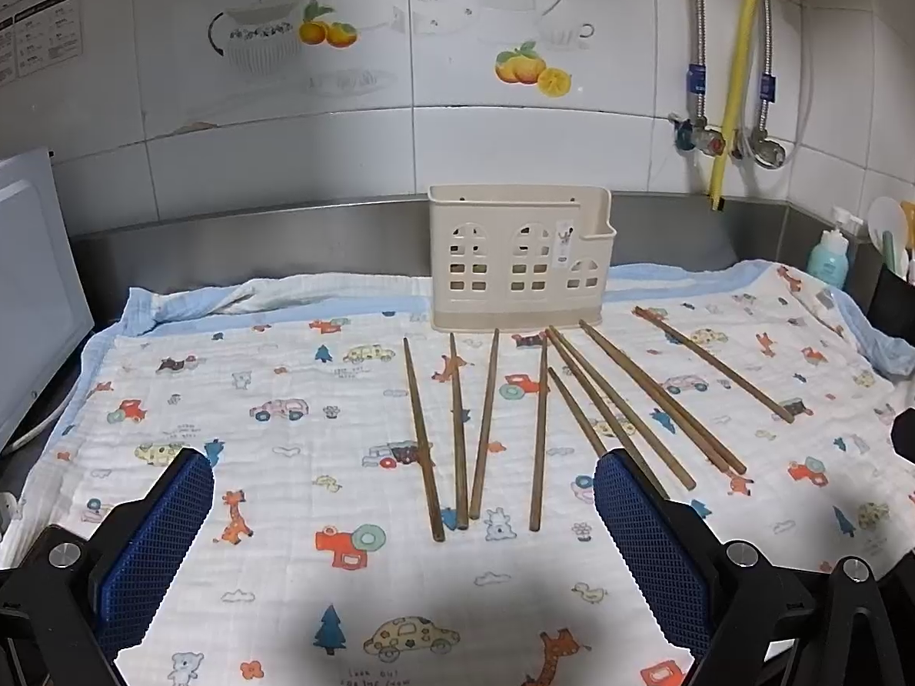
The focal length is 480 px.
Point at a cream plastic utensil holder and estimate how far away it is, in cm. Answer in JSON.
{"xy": [520, 258], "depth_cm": 45.5}
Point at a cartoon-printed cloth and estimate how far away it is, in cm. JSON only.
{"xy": [314, 611], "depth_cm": 23.4}
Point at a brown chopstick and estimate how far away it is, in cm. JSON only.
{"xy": [643, 313], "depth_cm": 51.4}
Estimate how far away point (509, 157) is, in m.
0.556
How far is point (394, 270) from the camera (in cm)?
58.1
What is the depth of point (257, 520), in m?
0.294
